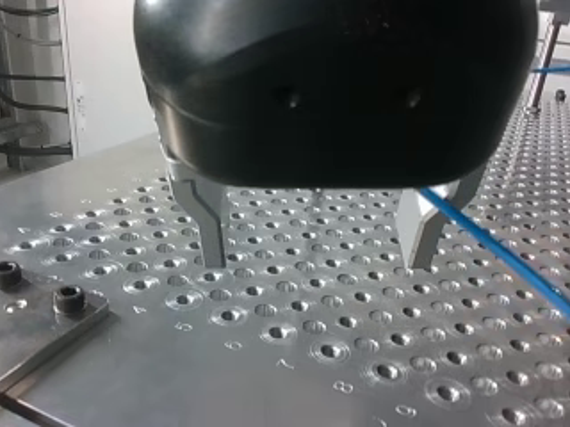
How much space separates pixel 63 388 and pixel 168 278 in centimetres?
6.9

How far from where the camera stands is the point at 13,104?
1.96 m

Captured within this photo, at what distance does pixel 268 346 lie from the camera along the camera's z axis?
0.19 metres

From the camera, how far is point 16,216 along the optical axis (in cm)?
26.0

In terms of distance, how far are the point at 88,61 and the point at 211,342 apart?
5.147ft

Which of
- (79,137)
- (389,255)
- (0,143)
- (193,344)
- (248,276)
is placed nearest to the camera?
(193,344)

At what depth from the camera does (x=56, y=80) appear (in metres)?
1.92

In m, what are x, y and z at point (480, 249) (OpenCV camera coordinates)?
(0.097, 0.018, 0.271)

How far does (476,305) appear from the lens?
0.22 meters

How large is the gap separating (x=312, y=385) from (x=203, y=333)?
0.144ft

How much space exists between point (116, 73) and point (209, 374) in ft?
4.96

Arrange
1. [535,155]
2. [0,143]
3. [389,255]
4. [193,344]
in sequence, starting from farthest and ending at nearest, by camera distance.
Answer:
[0,143], [535,155], [389,255], [193,344]

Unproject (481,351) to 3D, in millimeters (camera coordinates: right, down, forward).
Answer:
(71, 50, 196)

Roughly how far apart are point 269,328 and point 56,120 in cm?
200.7

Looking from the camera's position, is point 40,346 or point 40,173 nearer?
point 40,346

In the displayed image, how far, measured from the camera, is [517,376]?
0.18 metres

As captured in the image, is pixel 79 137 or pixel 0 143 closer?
pixel 79 137

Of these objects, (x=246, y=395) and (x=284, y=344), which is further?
(x=284, y=344)

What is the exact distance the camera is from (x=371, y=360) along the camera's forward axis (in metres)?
0.18

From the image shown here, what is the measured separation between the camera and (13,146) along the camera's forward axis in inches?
78.44

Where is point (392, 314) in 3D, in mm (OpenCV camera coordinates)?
(42, 40, 212)

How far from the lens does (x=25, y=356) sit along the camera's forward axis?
16.4 centimetres

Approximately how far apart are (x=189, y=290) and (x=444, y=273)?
0.377 feet
